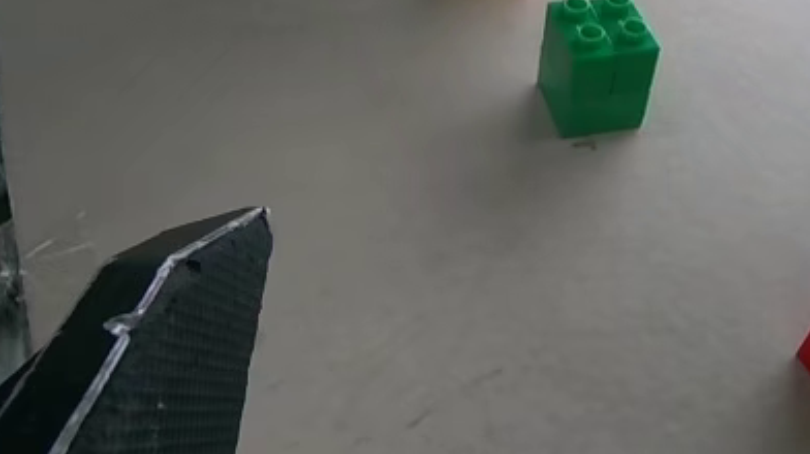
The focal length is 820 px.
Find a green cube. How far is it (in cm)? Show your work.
Position in the image: (602, 48)
Opposite edges: (589, 0), (608, 131)
Size in the image = sqrt((608 - 589)**2 + (131 - 0)**2) = 132 px
Real size ~ 4.5 cm
Distance from the camera = focal length * real size / size in the image = 820 * 4.5 / 132 = 28.0 cm
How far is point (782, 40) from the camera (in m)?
0.32
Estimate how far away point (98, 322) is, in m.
0.07
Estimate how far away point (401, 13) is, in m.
0.33
